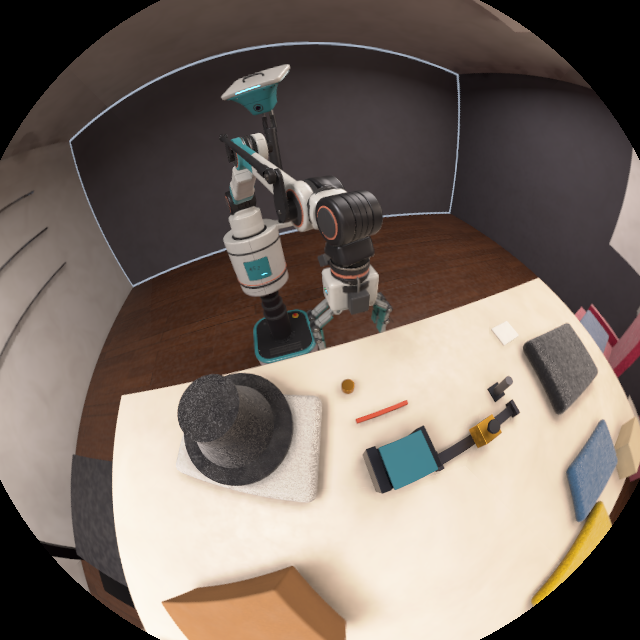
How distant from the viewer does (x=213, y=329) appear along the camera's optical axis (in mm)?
2001

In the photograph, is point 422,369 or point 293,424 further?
point 422,369

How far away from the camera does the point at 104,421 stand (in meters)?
1.260

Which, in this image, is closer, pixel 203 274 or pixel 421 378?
pixel 421 378

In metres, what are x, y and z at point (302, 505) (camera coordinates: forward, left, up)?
(0.424, 0.047, -0.494)

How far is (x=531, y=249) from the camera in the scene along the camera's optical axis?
2.098 metres

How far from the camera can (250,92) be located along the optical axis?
46.3 centimetres

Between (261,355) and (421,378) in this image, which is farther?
(261,355)

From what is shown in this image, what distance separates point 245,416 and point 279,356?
103.0 cm

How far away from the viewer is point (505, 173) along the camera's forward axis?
197.7cm

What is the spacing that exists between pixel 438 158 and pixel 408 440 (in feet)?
15.200

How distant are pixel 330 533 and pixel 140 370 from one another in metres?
2.367

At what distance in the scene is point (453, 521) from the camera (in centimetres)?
31.8

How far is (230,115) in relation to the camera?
1.814 meters

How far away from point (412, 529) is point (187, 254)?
4123 millimetres

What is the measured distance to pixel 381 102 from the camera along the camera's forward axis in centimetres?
203.3

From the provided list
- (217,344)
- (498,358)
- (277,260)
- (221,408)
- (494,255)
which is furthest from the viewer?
(494,255)

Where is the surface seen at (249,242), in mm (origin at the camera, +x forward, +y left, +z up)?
(914, 325, 357)

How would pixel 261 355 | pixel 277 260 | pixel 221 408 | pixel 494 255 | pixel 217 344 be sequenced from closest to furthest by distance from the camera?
1. pixel 221 408
2. pixel 277 260
3. pixel 261 355
4. pixel 217 344
5. pixel 494 255

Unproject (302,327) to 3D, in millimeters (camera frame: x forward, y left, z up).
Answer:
(1636, 133, -57)

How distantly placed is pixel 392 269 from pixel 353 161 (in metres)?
2.000

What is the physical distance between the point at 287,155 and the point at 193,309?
2.520 m

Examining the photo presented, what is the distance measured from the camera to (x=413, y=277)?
88.44 inches
